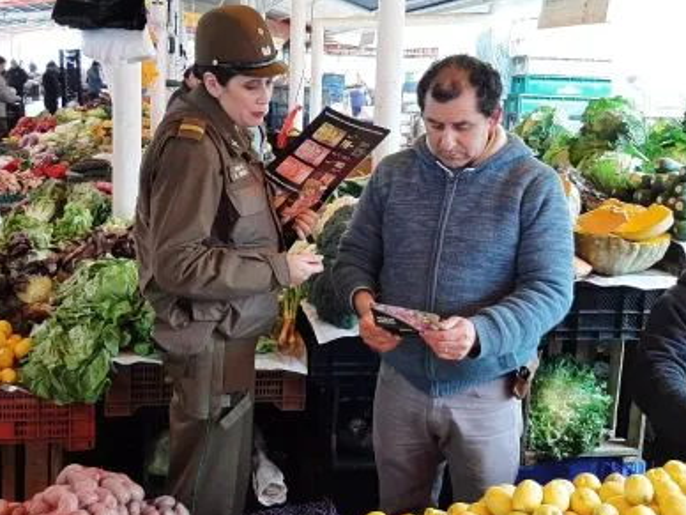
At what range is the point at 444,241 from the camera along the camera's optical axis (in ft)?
7.15

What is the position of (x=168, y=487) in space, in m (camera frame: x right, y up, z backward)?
(-0.55, -0.73, -2.56)

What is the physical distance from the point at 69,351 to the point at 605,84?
9721 millimetres

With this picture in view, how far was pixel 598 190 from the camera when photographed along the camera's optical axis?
4.28 meters

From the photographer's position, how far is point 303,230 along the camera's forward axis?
253cm

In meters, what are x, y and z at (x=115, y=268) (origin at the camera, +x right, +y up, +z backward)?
(-0.93, -0.04, -3.25)

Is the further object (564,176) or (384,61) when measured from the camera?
(384,61)

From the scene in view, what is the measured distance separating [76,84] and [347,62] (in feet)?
28.2

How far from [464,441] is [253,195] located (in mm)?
921

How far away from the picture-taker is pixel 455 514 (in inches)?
68.7

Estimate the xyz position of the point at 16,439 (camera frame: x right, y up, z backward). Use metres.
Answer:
(-1.23, -0.69, -3.02)

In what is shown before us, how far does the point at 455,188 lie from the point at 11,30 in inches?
1748

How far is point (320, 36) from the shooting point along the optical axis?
12.1m

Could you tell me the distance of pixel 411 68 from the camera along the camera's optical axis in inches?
783

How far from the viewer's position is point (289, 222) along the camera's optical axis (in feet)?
8.33

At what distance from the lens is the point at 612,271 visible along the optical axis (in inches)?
134

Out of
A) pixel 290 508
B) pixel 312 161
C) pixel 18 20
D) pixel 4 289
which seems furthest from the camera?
pixel 18 20

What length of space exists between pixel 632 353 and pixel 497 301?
5.57ft

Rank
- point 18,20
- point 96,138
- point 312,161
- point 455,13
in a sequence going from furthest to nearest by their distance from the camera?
point 18,20
point 455,13
point 96,138
point 312,161

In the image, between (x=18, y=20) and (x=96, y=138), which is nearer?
(x=96, y=138)

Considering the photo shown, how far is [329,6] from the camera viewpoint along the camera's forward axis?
16371 millimetres

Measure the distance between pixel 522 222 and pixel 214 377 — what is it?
3.36 ft

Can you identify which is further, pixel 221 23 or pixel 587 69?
pixel 587 69
